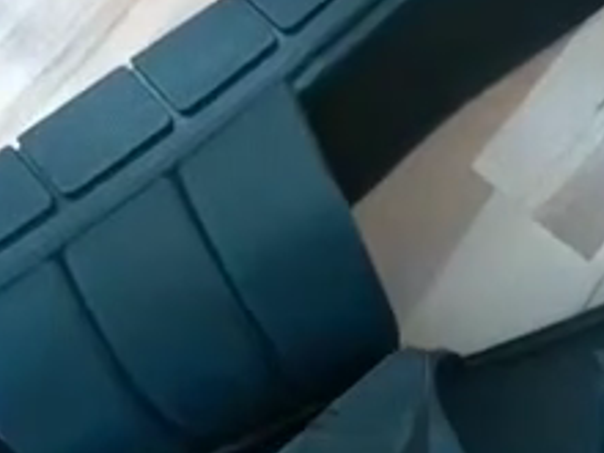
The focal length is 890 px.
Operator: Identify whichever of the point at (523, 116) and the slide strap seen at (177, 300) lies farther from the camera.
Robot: point at (523, 116)
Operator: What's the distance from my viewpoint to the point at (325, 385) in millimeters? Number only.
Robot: 176
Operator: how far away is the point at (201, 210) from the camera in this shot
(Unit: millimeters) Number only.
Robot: 159
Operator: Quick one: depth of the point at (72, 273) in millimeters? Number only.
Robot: 160
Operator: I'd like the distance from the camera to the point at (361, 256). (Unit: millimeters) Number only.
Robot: 161
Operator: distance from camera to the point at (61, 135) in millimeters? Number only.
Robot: 165
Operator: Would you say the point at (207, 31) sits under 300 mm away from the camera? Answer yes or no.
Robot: Yes
